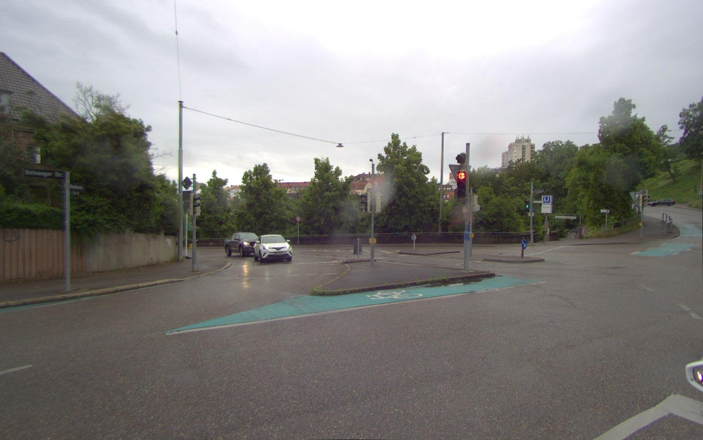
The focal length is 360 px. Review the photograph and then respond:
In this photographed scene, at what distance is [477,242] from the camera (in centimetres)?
2642

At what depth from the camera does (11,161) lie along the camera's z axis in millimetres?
18270

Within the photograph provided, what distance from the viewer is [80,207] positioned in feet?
42.9

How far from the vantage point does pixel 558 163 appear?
253ft

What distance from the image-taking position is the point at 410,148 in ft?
120

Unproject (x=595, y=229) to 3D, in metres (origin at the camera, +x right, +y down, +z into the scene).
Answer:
(19.19, 0.54, 28.61)

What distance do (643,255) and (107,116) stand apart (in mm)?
21970

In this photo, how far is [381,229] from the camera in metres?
38.3

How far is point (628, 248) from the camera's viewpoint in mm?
18412

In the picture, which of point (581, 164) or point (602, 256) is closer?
point (602, 256)

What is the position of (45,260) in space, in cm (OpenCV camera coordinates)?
(-1033, 123, 1207)

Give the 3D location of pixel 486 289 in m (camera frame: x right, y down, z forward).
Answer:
(3.16, 1.53, 8.60)

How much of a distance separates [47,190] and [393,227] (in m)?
25.9

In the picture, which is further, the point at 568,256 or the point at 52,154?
the point at 568,256

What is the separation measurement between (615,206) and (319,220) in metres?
28.6

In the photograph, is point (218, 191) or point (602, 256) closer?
point (602, 256)

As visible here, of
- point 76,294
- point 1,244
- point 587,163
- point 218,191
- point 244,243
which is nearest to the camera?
point 76,294

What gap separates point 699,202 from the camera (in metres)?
58.7

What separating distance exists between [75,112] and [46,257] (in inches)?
197

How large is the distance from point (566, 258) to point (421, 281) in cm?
887

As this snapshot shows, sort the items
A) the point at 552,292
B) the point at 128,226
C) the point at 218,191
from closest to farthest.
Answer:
the point at 552,292, the point at 128,226, the point at 218,191

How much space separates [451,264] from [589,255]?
7.57 m

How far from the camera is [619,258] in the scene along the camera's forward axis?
14.4 metres
